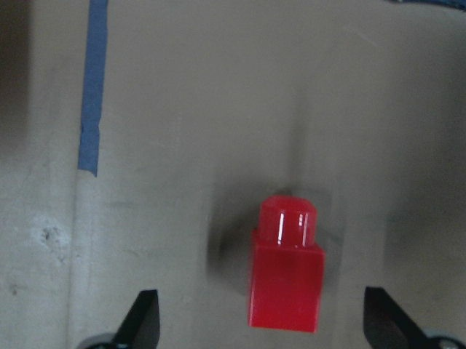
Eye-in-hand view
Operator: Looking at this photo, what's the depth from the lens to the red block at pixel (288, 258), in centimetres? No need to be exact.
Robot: approx. 15 cm
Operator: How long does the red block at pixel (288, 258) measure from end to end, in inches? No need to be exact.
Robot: approx. 2 in
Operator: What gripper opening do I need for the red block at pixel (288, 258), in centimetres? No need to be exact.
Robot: approx. 3 cm
